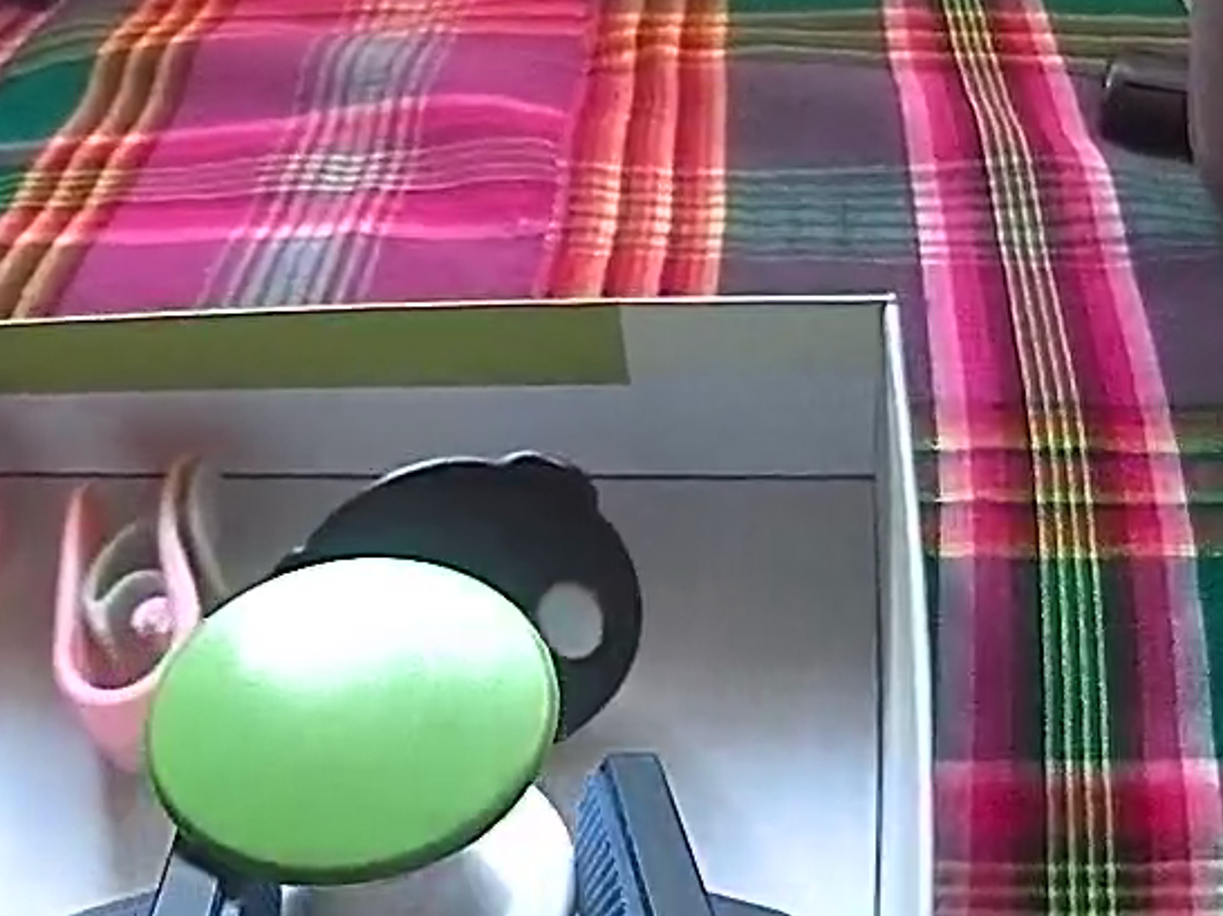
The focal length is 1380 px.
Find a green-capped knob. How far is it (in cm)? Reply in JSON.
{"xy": [355, 720], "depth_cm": 10.5}
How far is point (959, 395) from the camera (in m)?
0.208
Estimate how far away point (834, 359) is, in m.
0.182
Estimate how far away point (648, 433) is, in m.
0.199
